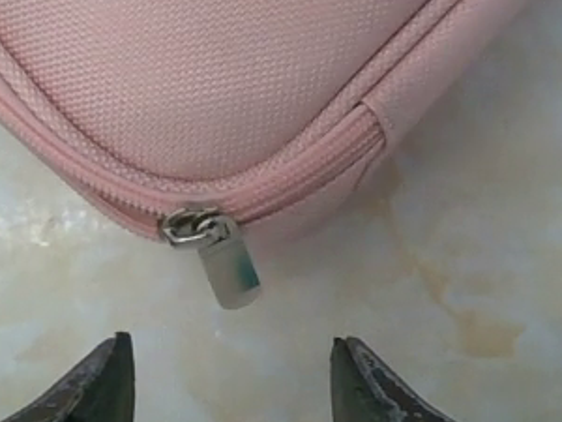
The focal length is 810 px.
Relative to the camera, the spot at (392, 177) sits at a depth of 256 mm.
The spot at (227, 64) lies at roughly 167 mm from the camera.
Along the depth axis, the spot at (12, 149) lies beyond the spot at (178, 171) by 90 mm.
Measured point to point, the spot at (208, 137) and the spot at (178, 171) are 9 mm apart.
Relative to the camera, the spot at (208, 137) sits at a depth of 166 mm.
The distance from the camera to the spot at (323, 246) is 254 mm.
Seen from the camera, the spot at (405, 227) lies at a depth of 255 mm.
